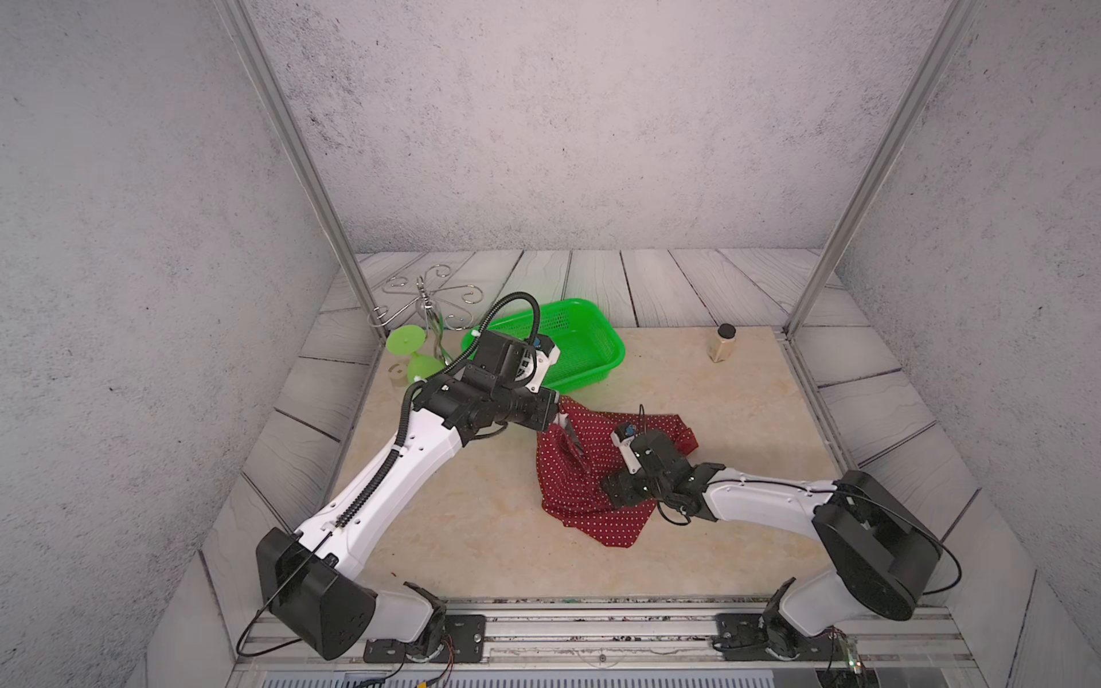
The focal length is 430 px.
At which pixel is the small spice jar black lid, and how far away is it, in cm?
(719, 352), 112.4 cm
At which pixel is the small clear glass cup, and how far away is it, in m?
(398, 376), 0.999 m
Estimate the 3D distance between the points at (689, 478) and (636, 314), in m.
0.65
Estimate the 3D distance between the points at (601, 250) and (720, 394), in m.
0.47
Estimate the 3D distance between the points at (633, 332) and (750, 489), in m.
0.72
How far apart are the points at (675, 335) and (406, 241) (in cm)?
75.4
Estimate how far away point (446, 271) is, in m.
0.96
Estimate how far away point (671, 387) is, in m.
1.10
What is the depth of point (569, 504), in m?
0.85
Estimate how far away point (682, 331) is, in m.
1.24
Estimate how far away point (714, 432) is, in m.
1.02
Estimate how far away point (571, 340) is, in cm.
120.8
